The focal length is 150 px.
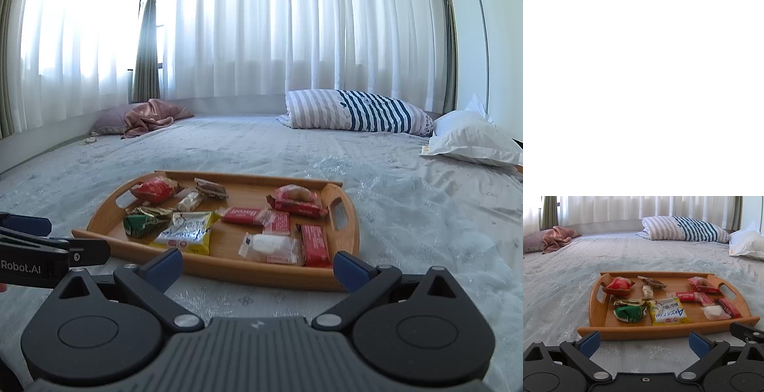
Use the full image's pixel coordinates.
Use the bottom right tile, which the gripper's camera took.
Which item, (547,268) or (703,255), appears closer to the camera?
(547,268)

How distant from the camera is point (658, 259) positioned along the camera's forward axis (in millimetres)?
646

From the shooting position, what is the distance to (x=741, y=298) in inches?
12.54

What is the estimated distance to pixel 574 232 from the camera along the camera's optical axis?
4.486 ft

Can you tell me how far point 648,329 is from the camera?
0.240 meters

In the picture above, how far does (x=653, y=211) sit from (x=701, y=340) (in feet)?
5.615

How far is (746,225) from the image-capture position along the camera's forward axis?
1320 millimetres

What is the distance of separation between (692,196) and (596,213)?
45.08 inches

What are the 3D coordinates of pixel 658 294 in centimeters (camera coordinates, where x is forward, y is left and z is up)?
(37.7, -3.9, -0.1)

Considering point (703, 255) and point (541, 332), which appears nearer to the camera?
point (541, 332)

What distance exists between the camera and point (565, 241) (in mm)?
1045

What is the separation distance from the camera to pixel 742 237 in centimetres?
101.9

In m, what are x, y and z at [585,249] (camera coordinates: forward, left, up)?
(0.877, 0.370, 0.288)

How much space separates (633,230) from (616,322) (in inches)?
61.11

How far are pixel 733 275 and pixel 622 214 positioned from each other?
1443 mm

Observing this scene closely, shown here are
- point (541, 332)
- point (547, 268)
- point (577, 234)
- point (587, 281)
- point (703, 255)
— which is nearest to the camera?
point (541, 332)

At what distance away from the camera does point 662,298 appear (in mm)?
361

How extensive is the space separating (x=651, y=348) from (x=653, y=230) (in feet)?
3.665

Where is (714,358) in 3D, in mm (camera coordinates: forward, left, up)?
(71, -40, -36)

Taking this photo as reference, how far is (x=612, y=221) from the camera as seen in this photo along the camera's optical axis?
1.535 metres

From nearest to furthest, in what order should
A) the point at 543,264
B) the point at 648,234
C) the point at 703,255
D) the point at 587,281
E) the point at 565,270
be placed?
the point at 587,281, the point at 565,270, the point at 543,264, the point at 703,255, the point at 648,234

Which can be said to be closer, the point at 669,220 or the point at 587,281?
the point at 587,281

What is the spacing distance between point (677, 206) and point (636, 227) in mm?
555
